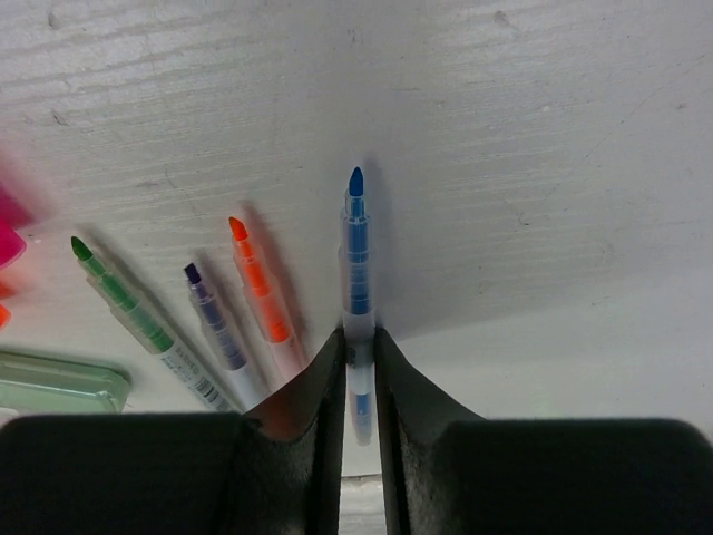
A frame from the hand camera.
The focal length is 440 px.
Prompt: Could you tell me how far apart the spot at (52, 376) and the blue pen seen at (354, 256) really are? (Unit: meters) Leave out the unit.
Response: 0.118

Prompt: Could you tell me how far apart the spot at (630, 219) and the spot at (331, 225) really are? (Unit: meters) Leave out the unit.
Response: 0.077

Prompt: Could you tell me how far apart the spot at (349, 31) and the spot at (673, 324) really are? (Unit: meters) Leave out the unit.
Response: 0.143

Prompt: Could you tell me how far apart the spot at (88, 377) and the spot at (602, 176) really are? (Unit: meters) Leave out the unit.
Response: 0.173

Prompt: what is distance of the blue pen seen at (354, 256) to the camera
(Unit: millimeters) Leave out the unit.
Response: 116

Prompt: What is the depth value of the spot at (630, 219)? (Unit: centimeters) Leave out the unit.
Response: 11.3

